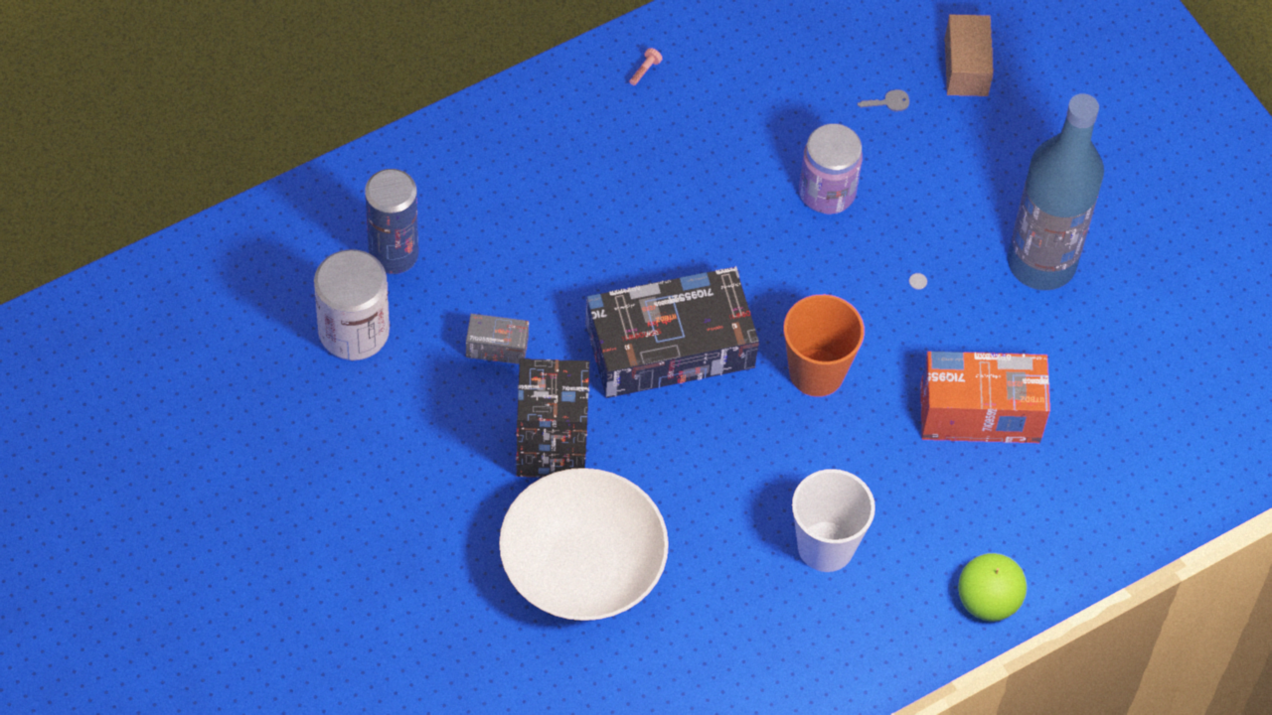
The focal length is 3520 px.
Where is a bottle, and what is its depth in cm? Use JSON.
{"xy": [1057, 202], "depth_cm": 359.1}
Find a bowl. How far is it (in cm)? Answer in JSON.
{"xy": [583, 544], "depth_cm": 357.6}
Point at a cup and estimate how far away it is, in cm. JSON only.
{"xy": [821, 343], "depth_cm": 368.7}
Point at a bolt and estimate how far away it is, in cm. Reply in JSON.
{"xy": [650, 60], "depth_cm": 385.4}
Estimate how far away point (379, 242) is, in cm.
367.2
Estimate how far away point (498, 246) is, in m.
3.748
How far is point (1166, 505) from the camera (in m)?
3.626
